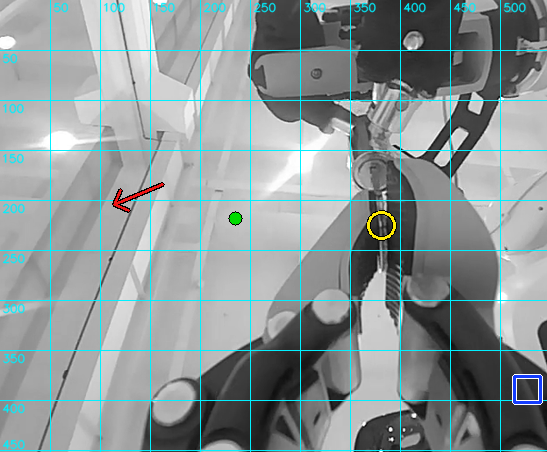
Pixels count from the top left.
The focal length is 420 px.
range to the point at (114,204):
13 feet
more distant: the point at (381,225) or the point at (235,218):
the point at (235,218)
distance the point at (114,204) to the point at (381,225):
14 feet
